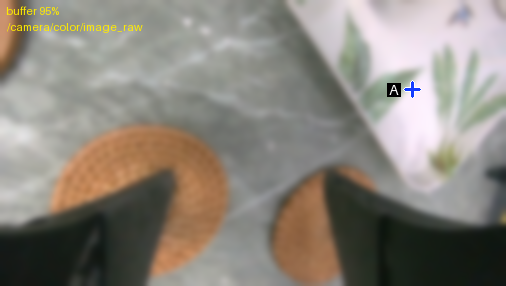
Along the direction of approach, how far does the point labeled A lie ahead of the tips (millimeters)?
About 89mm

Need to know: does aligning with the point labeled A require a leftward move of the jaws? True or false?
False

